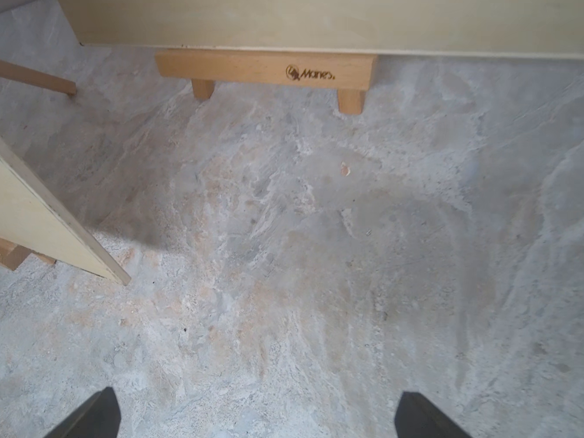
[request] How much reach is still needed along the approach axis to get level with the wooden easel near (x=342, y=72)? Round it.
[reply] About 18 centimetres
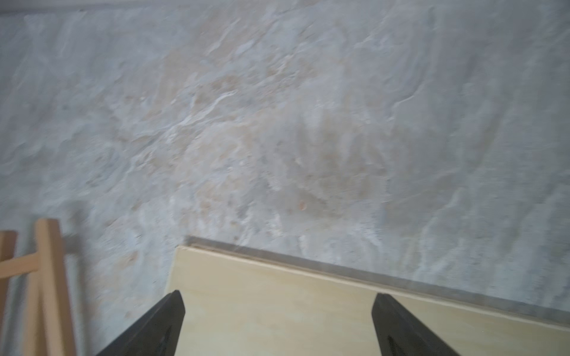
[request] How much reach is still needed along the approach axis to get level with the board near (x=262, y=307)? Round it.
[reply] About 8 centimetres
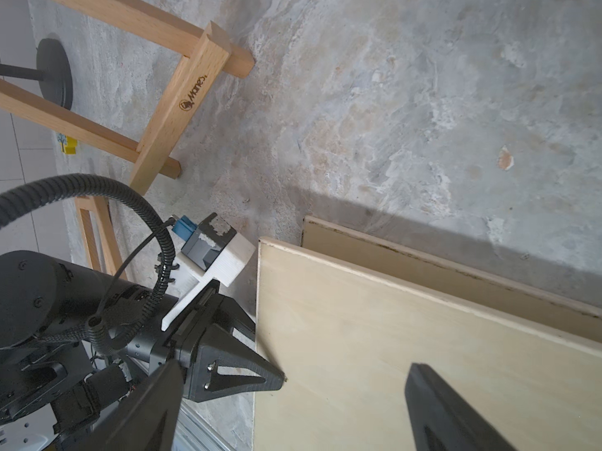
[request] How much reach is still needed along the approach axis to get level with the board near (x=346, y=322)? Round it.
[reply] About 9 centimetres
